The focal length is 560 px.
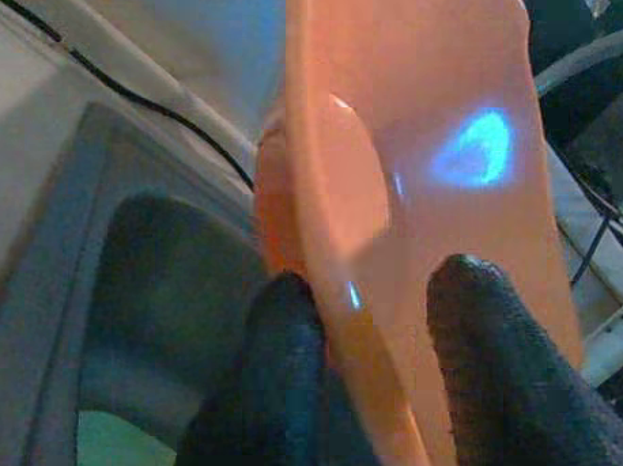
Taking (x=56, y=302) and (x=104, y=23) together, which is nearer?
(x=56, y=302)

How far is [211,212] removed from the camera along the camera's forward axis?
1.328 feet

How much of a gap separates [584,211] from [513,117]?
0.43 m

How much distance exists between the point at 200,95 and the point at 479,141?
302mm

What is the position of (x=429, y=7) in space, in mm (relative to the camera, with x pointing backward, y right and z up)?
(-192, 41, 79)

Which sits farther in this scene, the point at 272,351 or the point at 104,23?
the point at 104,23

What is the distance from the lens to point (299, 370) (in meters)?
0.07

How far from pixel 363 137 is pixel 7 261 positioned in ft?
0.45

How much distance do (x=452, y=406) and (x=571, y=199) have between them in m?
0.57

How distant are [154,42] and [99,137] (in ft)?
0.42

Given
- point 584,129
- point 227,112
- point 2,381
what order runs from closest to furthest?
point 2,381
point 227,112
point 584,129

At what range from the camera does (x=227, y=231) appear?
1.366 feet

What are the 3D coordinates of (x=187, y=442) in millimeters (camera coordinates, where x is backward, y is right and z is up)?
(-65, -15, -25)

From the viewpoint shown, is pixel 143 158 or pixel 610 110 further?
pixel 610 110

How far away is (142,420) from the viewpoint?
16.39 inches

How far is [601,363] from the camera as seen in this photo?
1.857 feet

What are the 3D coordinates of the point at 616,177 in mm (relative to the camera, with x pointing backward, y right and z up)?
(-615, 354, 64)

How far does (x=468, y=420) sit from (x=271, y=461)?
0.03 m

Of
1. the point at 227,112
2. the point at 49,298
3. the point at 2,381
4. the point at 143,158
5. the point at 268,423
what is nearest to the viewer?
the point at 268,423

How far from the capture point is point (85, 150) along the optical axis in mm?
318

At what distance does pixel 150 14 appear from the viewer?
424 millimetres

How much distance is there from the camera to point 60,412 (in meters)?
0.17

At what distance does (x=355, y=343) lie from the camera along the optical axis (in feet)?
0.29
